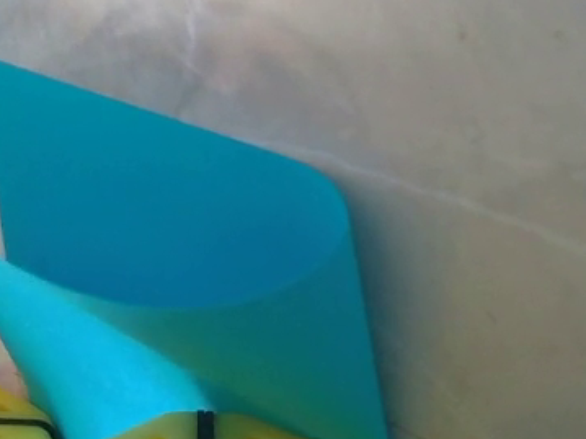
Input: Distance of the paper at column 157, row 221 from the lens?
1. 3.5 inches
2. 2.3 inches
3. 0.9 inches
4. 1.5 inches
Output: 1
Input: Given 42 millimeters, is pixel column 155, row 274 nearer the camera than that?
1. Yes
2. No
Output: 2
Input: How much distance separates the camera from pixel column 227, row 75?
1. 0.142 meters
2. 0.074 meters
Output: 2
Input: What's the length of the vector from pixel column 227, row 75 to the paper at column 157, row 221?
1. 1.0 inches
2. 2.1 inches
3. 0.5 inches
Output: 1
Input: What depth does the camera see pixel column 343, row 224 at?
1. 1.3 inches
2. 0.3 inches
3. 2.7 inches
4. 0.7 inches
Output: 3
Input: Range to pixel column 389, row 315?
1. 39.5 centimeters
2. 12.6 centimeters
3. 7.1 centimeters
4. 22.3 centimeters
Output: 3
